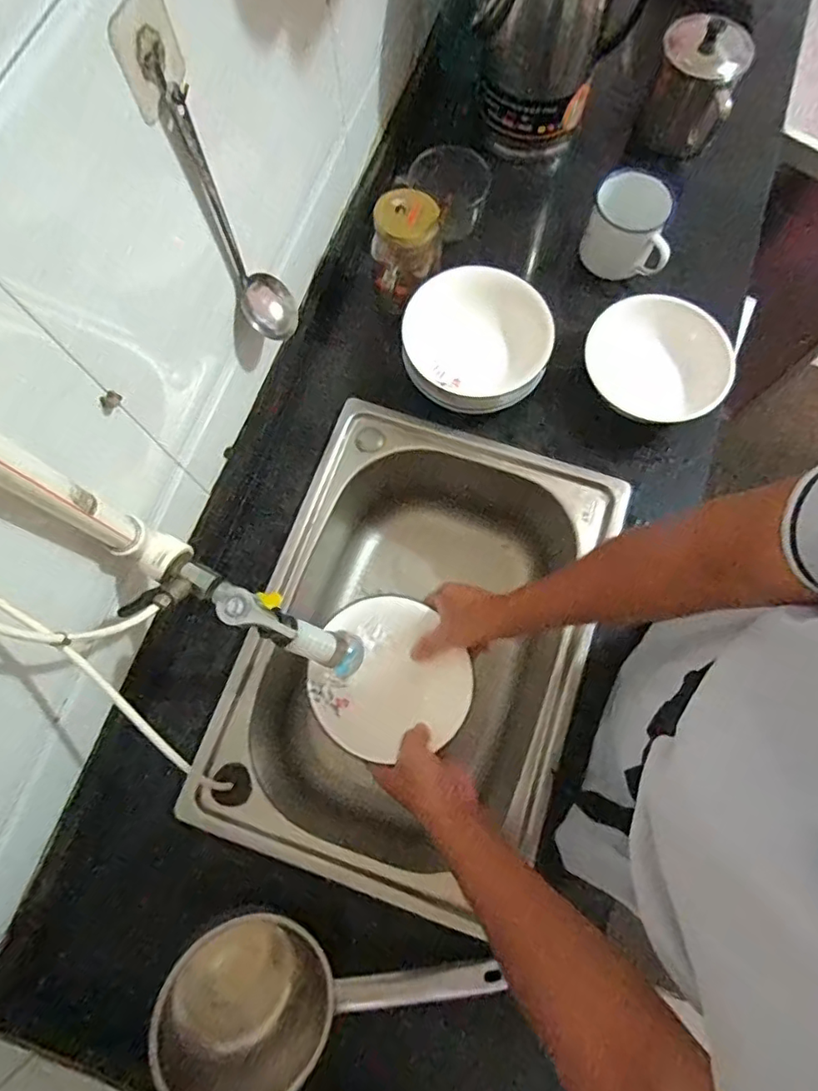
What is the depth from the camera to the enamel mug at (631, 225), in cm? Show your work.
Opposite edges: (625, 168), (625, 280)
Real size across the line of sight ≈ 13.9 cm
Size in the image = 280 - 168 = 112 px
Focal length ≈ 570 px
Distance from the camera = focal length × real size / size in the image = 570 × 13.9 / 112 = 70.7 cm
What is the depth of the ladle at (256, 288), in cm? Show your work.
Opposite edges: (166, 99), (292, 336)
Real size across the line of sight ≈ 22.4 cm
Size in the image = √((292 - 166)² + (336 - 99)²) = 268 px
Distance from the camera = focal length × real size / size in the image = 570 × 22.4 / 268 = 47.6 cm
